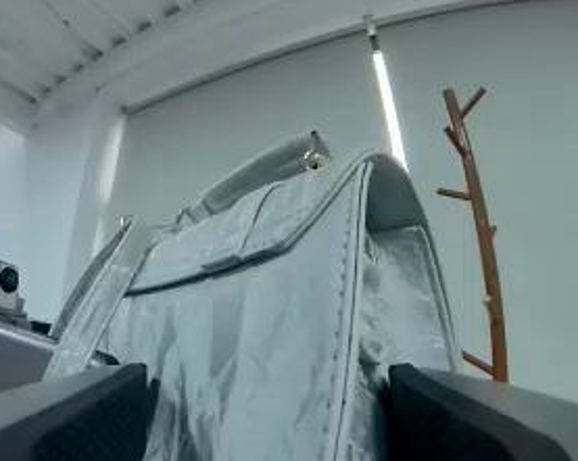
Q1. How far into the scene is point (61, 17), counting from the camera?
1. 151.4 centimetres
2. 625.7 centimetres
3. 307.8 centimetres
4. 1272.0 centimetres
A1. 1

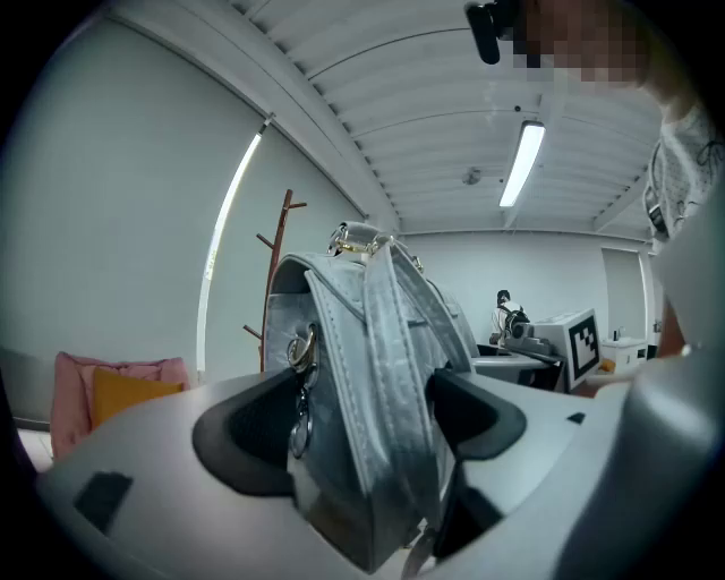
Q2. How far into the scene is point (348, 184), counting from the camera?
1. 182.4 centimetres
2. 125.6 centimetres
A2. 1

